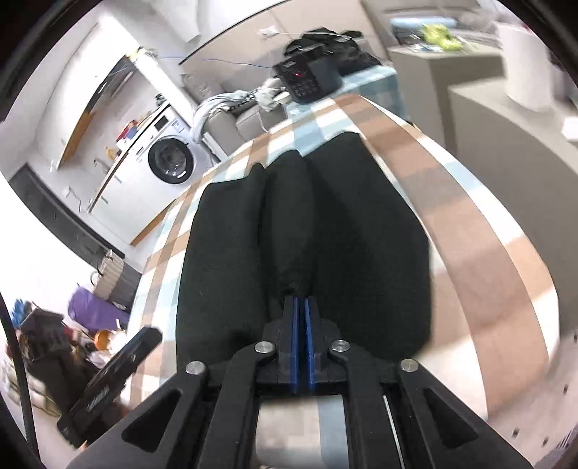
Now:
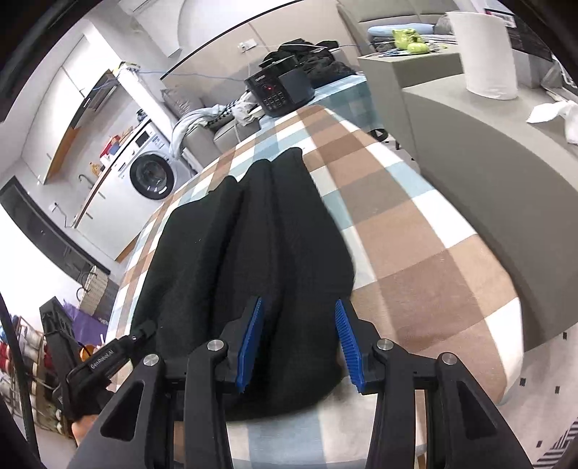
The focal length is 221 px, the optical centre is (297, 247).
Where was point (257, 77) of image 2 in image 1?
[286, 64]
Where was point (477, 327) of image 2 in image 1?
[527, 313]
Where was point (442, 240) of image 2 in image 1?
[498, 236]
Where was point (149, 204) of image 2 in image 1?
[167, 188]
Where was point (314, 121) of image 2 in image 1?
[356, 110]
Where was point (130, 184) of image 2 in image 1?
[148, 168]
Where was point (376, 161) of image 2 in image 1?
[430, 155]
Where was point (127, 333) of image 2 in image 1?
[157, 320]
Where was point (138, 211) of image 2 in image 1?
[155, 195]
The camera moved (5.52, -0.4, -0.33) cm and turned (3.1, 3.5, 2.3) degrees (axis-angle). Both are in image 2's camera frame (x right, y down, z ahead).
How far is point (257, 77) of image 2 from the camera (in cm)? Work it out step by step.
Same point in image 1: (286, 64)
Lens distortion: too large to triangulate
Depth by eye ≈ 75.5 cm
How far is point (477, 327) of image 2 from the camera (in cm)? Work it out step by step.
Same point in image 1: (527, 313)
Lens distortion: too large to triangulate
Depth by eye ≈ 10.2 cm
